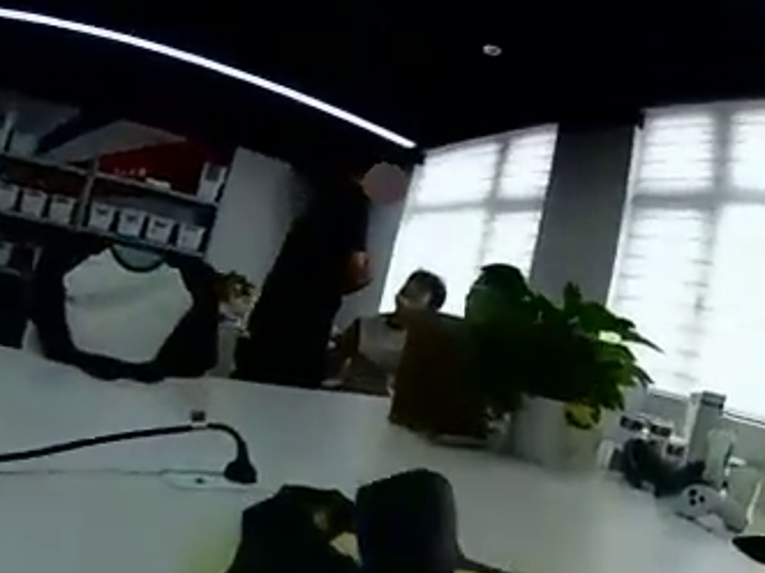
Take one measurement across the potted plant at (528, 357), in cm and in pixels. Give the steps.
Actual size ≈ 35.5 cm
Opposite edges: (468, 318), (609, 411)
Apparent size = √((609 - 468)² + (411 - 318)²) = 169 px
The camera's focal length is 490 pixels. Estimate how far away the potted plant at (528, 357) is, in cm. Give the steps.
Distance = focal length × actual size / apparent size = 490 × 35.5 / 169 = 102.9 cm
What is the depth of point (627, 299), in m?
2.637
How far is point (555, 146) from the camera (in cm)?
312.3
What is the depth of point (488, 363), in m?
1.004
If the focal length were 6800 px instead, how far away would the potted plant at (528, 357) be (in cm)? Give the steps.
Distance = focal length × actual size / apparent size = 6800 × 35.5 / 169 = 1428.4 cm
